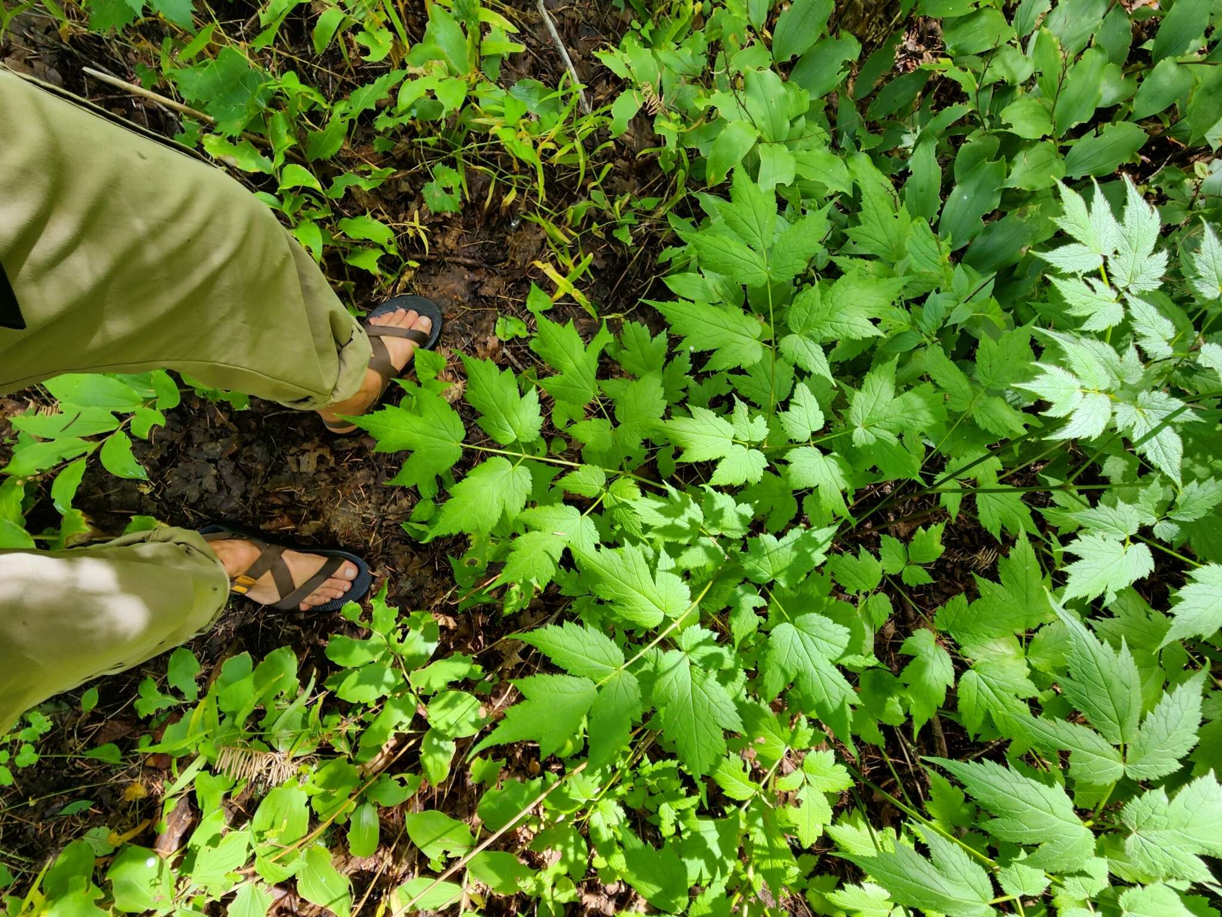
Input: please estimate depth for the black sandal seen at (286, 575)
Round it.
Output: Around 0.92 meters
Input: please estimate depth for the sandal toe strap seen at (307, 586)
Round it.
Output: Around 0.92 meters
Input: please estimate depth for the green leaf seen at (1027, 813)
Round it.
Output: Around 0.51 meters
Input: please estimate depth for the dead stick seen at (149, 95)
Round it.
Output: Around 0.83 meters
